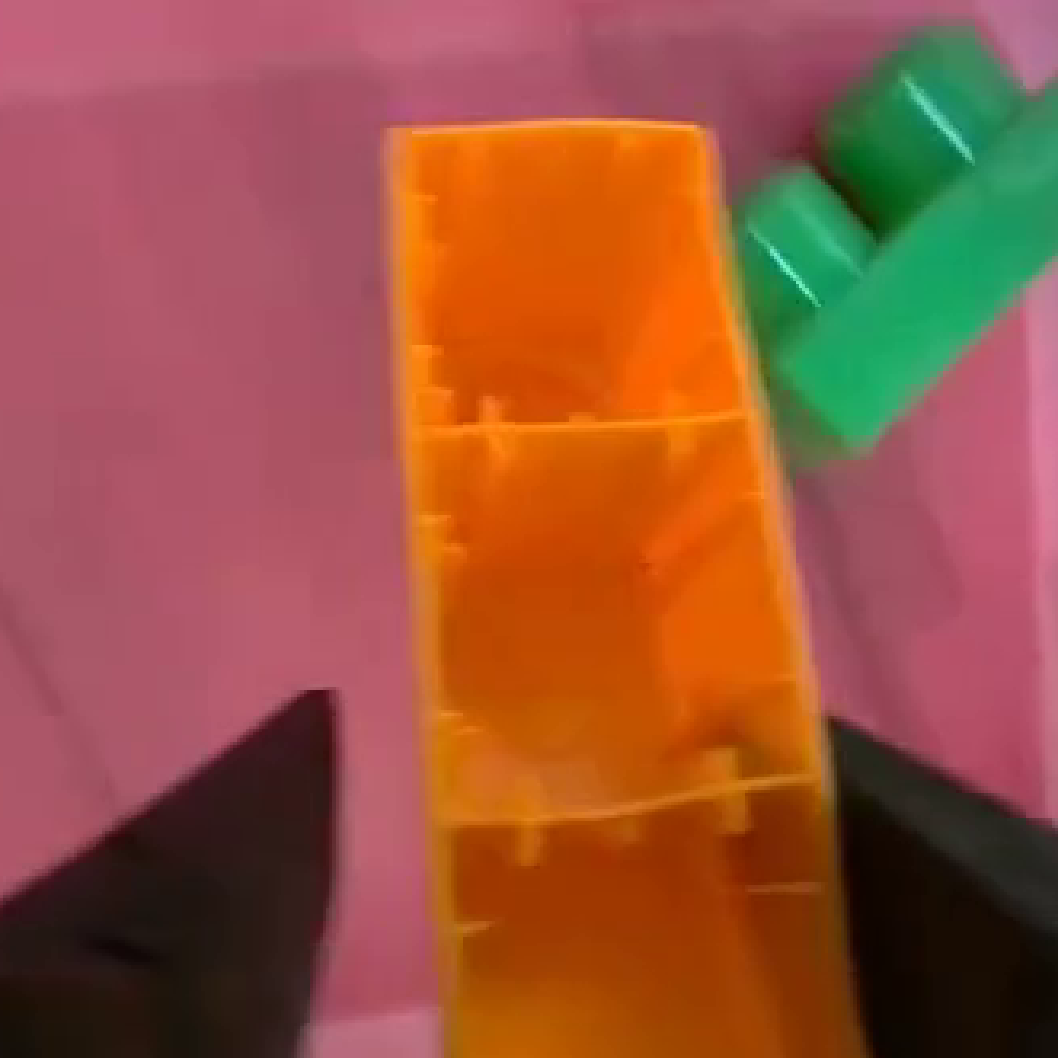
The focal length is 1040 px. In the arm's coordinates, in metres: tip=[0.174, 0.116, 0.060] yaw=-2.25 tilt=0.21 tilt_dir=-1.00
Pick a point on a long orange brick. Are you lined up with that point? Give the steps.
Long orange brick: pixel (592, 576)
Where the gripper would land: (557, 741)
Gap right in the image ≈ 0.005 m
Gap up in the image ≈ 0.017 m
Image right, in the arm's axes = (cos(yaw), sin(yaw)) = (cos(-2.25), sin(-2.25)) = (-0.628, -0.778)
Image up, in the arm's axes = (-sin(yaw), cos(yaw)) = (0.778, -0.628)
Move = gap right × image right + gap up × image up = 0.005 × (-0.628, -0.778) + 0.017 × (0.778, -0.628) = (0.010, -0.015) m
Goal = tip + move = (0.174, 0.116) + (0.010, -0.015) = (0.184, 0.101) m
Length of the move = √(0.010² + (-0.015)²) = 0.018 m
Lined up (within 0.02 m)? 0.018 < 0.02, so yes
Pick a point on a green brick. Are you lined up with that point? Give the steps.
Green brick: pixel (944, 238)
Where the gripper would land: (557, 741)
Gap right in the image ≈ 0.065 m
Gap up in the image ≈ 0.059 m
Image right, in the arm's axes = (cos(yaw), sin(yaw)) = (cos(-2.25), sin(-2.25)) = (-0.628, -0.778)
Image up, in the arm's axes = (-sin(yaw), cos(yaw)) = (0.778, -0.628)
Move = gap right × image right + gap up × image up = 0.065 × (-0.628, -0.778) + 0.059 × (0.778, -0.628) = (0.005, -0.088) m
Goal = tip + move = (0.174, 0.116) + (0.005, -0.088) = (0.179, 0.028) m
Length of the move = √(0.005² + (-0.088)²) = 0.088 m
Lined up (within 0.02 m)? 0.088 ≥ 0.02, so no
